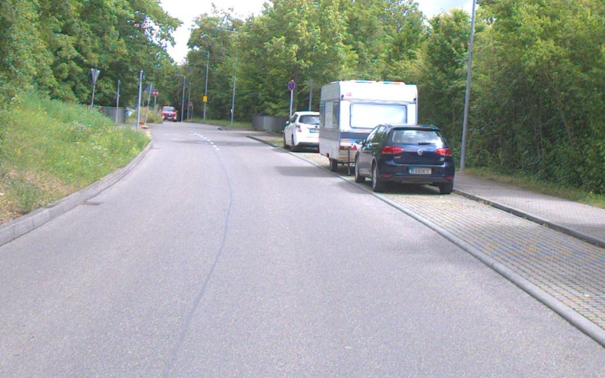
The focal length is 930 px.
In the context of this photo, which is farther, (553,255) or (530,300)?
(553,255)

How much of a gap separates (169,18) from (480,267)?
60168 millimetres

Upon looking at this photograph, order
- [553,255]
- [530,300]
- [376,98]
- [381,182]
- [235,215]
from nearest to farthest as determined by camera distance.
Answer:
1. [530,300]
2. [553,255]
3. [235,215]
4. [381,182]
5. [376,98]

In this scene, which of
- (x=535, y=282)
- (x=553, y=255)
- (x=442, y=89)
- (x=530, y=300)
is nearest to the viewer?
(x=530, y=300)

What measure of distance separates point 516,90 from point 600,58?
5195 millimetres

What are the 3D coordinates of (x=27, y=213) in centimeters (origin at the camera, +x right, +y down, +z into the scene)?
(-382, 31, 1316)

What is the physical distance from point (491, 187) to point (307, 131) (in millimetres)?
17322

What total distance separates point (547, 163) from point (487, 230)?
10.6 metres

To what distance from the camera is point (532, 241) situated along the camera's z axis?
12.4 m

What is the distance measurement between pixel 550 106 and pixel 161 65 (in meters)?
46.0

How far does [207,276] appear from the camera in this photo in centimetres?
965

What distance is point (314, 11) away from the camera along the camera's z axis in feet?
145

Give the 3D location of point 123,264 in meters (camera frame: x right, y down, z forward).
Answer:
(-1.92, 0.77, 10.16)

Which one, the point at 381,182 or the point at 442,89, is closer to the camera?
the point at 381,182

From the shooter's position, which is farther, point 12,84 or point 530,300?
point 12,84

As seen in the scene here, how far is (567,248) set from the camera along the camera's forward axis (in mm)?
11908

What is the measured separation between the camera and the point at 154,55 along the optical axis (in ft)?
220

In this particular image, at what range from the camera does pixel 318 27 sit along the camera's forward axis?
43.8 meters

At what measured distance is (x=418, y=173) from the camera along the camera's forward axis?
773 inches

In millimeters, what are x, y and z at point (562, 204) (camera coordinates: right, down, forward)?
(4979, 292, 17612)

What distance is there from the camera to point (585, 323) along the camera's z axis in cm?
720

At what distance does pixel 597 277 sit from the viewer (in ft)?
30.9

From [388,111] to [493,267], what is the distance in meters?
15.2
